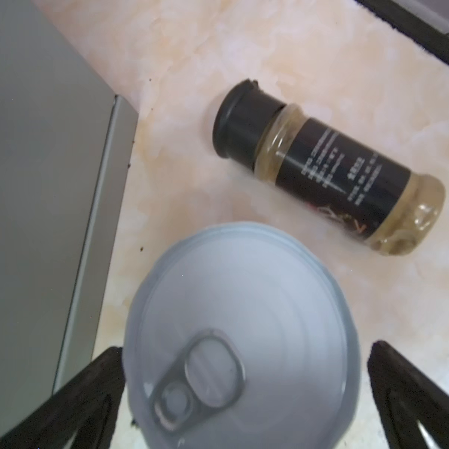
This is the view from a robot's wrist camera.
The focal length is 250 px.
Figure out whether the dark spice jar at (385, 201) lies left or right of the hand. Right
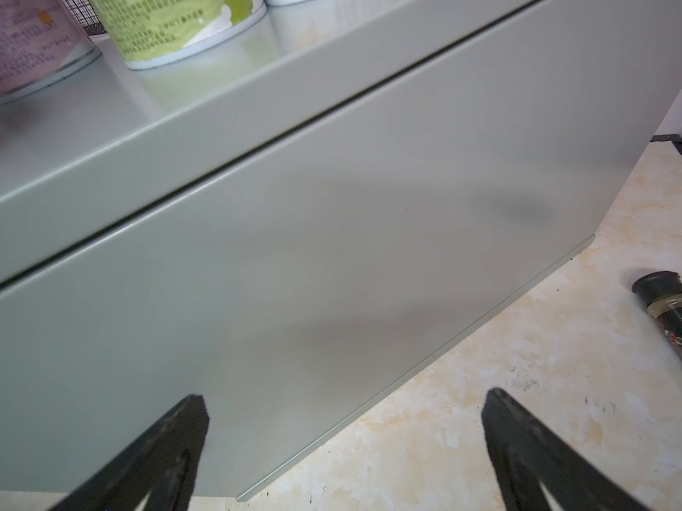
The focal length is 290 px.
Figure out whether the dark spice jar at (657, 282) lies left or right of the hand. Right
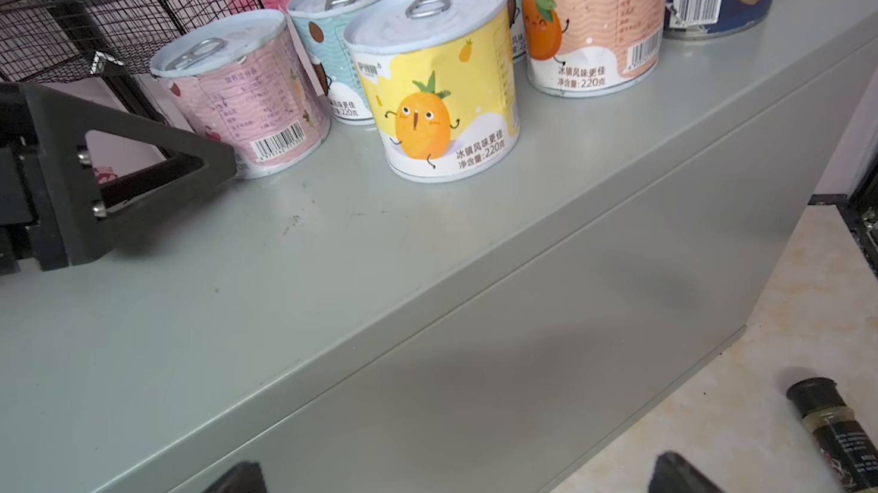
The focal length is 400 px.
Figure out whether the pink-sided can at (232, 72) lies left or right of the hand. Left
